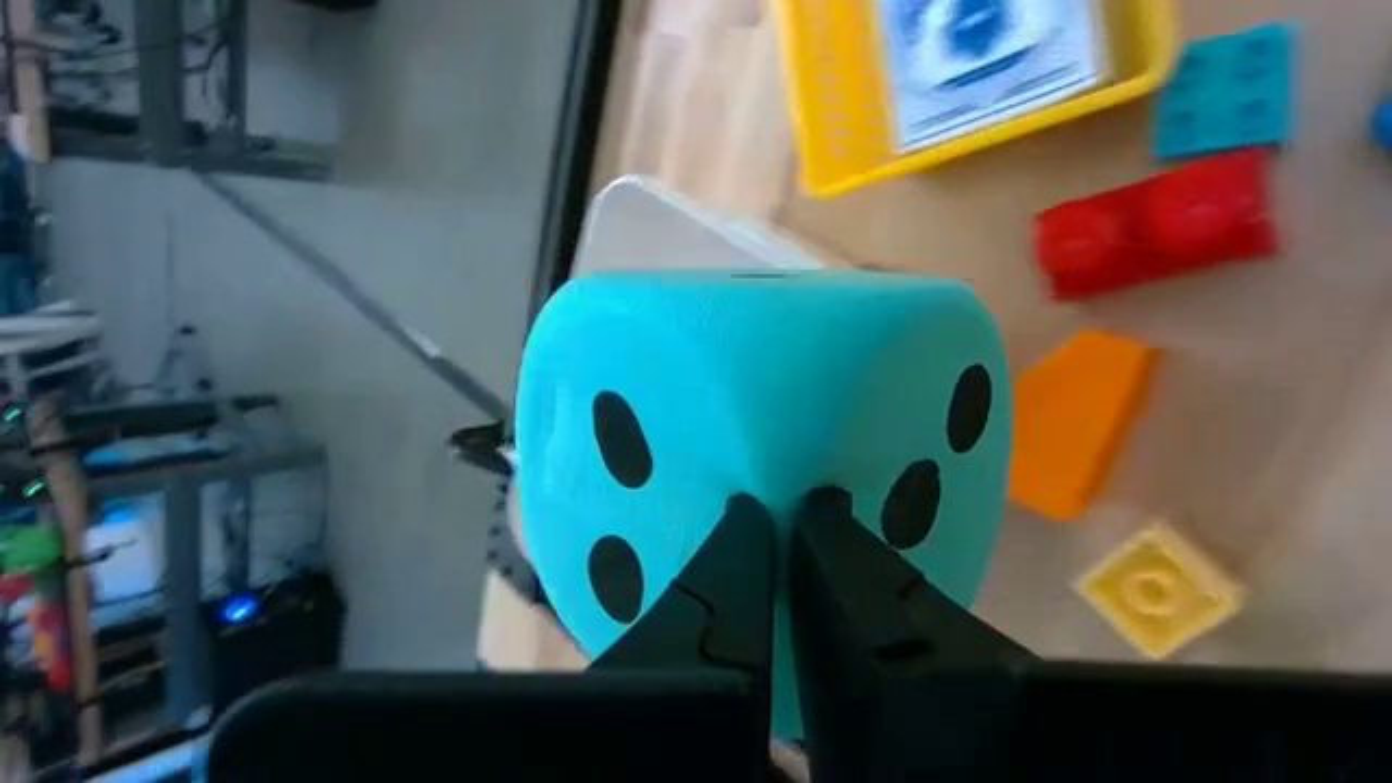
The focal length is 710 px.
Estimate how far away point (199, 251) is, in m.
3.67
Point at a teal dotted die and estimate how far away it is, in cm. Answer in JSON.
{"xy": [771, 383], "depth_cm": 9.9}
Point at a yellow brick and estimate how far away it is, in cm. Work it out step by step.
Position in the image: (1158, 588)
Opposite edges: (1120, 632), (1200, 552)
Size in the image = √((1200 - 1120)² + (632 - 552)²) = 113 px
True size ≈ 3.6 cm
Distance from the camera = focal length · true size / size in the image = 710 · 3.6 / 113 = 22.6 cm
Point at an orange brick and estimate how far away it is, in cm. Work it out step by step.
Position in the image: (1079, 392)
Opposite edges: (1023, 505), (1108, 334)
Size in the image = √((1108 - 1023)² + (505 - 334)²) = 191 px
True size ≈ 6.2 cm
Distance from the camera = focal length · true size / size in the image = 710 · 6.2 / 191 = 23.0 cm
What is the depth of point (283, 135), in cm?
277.7
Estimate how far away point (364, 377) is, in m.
2.56
